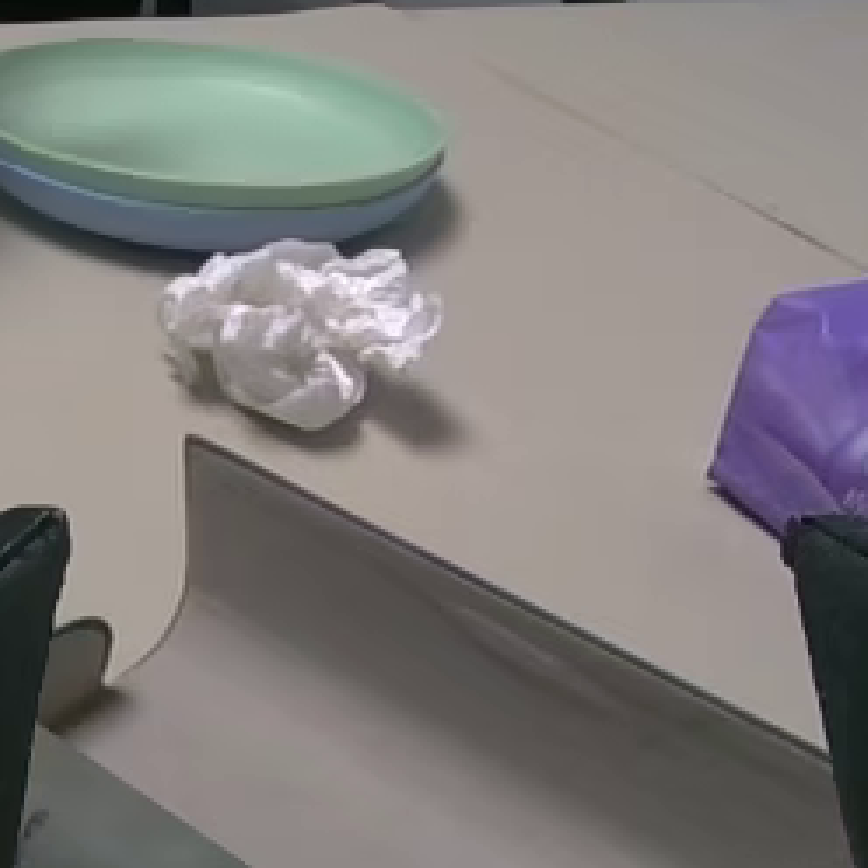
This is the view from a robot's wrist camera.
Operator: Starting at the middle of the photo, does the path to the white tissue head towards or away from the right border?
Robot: away from
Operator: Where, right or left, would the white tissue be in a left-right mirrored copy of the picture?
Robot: right
